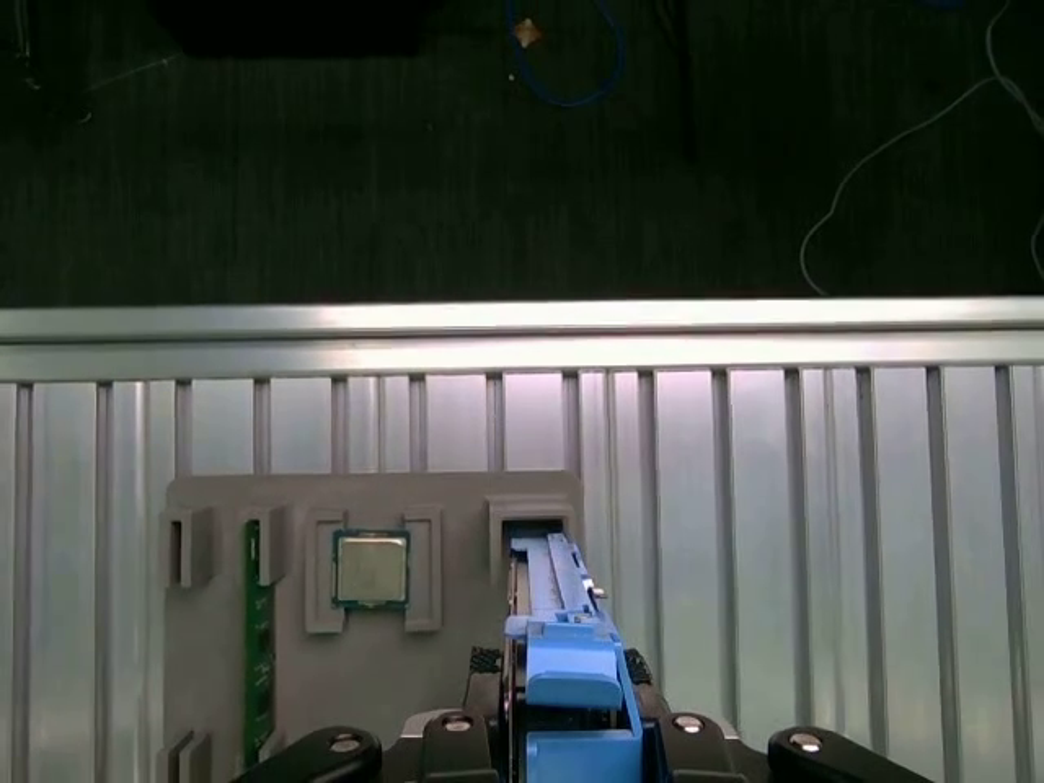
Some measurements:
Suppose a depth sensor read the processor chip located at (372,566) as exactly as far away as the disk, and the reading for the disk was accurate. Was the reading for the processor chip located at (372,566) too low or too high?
too low
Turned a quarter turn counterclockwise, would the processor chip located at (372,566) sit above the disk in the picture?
no
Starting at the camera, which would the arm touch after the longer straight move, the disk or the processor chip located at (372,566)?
the processor chip
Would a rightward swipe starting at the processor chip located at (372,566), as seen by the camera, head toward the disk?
yes
